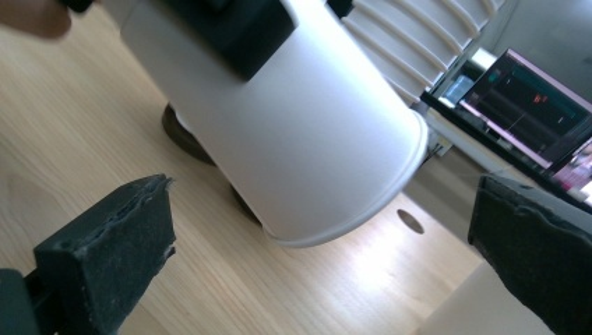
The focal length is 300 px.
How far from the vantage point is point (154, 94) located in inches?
13.27

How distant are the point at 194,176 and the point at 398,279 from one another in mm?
228

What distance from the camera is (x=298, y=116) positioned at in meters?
0.090

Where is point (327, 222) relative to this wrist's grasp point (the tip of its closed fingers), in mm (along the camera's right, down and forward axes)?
(2, 12, -11)

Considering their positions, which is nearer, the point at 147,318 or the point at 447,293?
the point at 147,318

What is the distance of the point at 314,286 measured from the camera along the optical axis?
240 millimetres

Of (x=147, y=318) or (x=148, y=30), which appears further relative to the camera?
(x=147, y=318)

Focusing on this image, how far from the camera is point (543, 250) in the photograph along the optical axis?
6.9cm

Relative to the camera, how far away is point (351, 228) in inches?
4.01

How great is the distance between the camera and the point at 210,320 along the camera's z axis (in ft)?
0.564

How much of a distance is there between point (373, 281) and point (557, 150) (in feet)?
6.279

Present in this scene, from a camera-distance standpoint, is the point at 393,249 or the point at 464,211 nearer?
the point at 393,249

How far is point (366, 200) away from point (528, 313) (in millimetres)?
181

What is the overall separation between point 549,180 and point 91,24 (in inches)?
52.69

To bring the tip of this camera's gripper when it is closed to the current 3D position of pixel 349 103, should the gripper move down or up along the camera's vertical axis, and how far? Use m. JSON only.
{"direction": "up", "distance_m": 0.026}

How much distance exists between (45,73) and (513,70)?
78.10 inches

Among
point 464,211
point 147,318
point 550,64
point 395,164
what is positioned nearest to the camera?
point 395,164

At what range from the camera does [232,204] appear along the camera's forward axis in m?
0.263

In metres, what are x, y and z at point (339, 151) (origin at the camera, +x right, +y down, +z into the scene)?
(0.014, -0.005, 0.094)

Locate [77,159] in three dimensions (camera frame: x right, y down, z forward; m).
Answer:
(-0.151, -0.005, 0.209)

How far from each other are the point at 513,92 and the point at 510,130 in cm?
20.5

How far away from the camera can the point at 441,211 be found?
1578 millimetres

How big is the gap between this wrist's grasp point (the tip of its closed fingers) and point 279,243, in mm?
34

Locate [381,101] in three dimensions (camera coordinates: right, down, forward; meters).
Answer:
(0.030, -0.023, 0.105)

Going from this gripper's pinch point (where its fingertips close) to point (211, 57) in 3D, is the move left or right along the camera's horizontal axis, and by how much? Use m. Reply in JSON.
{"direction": "left", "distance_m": 0.032}

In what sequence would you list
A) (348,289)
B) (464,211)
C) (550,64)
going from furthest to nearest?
(550,64)
(464,211)
(348,289)

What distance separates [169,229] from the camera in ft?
0.296
